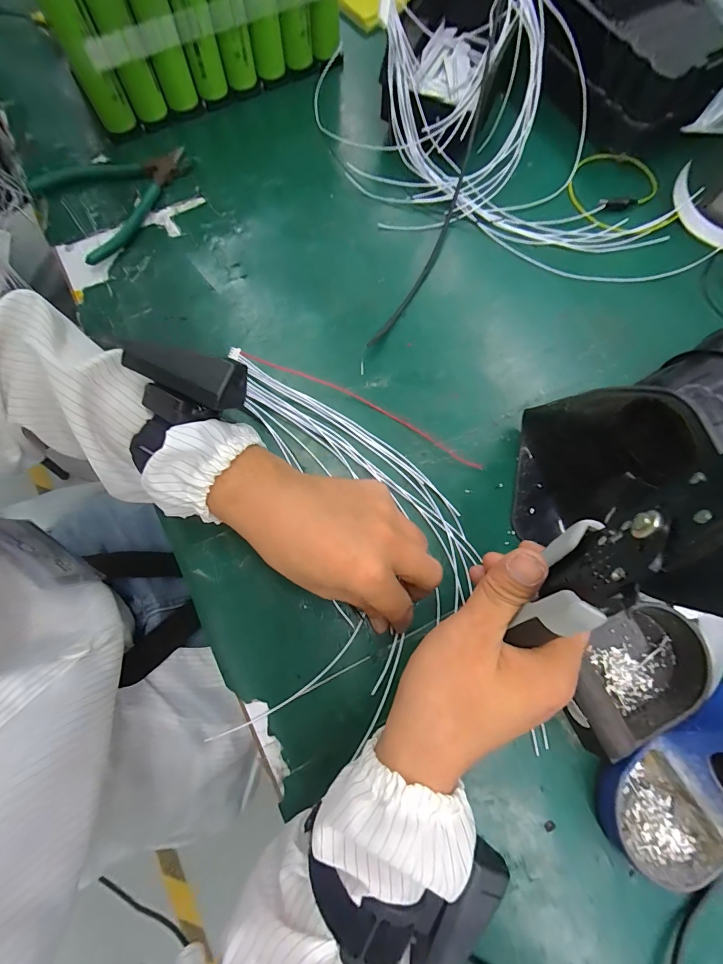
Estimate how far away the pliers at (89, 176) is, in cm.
39.1
